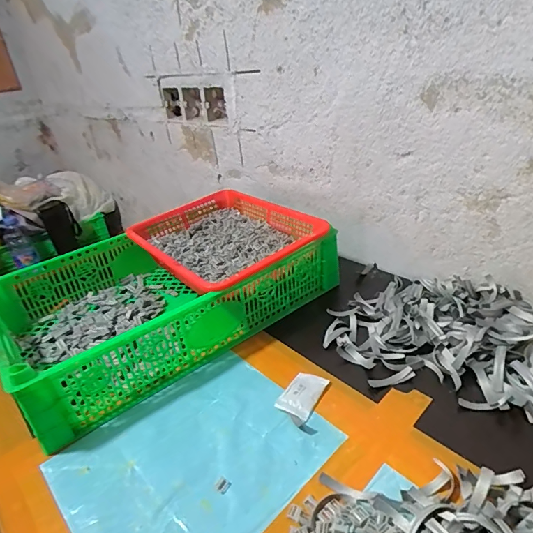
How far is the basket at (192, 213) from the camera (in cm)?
68.0
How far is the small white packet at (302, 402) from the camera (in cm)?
46.6
